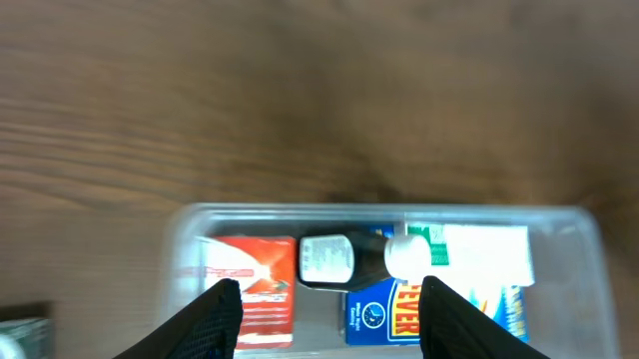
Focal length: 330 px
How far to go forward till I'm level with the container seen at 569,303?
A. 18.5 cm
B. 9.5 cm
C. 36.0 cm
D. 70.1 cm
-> A
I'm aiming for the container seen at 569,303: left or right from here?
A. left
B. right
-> B
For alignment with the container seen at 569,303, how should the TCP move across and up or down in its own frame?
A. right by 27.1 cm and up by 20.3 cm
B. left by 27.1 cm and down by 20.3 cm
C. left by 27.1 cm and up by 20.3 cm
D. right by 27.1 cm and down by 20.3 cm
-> D
